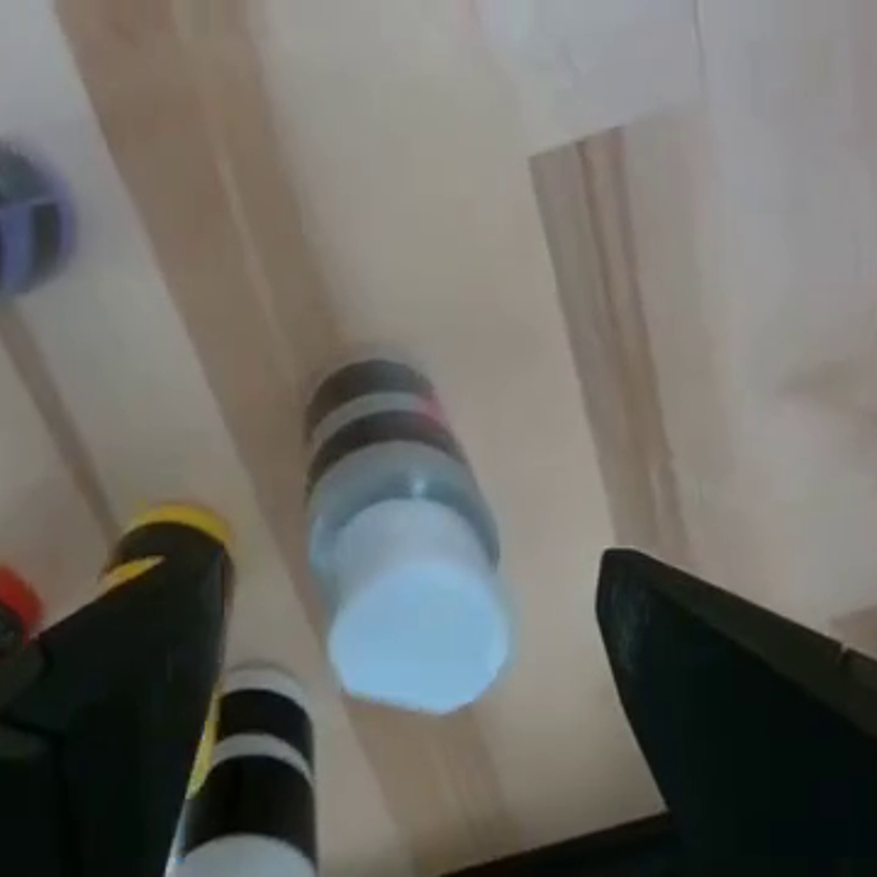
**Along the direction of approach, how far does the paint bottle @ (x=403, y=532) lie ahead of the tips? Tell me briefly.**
Something like 1.0 cm.

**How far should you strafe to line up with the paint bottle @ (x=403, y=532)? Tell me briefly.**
About 0.2 cm left.

